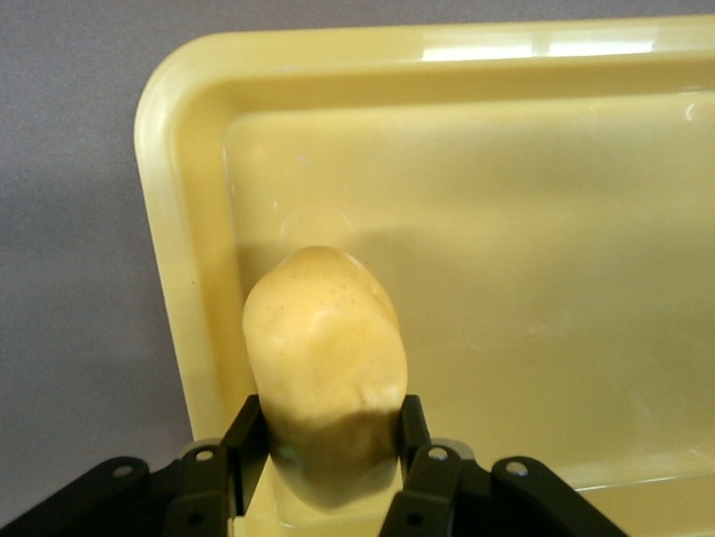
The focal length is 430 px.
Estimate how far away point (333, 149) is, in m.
0.18
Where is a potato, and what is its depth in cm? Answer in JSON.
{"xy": [324, 341], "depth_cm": 13.0}
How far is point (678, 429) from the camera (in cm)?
24.5
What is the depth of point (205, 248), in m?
0.19
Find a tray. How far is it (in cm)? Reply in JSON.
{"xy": [515, 172], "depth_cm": 19.3}
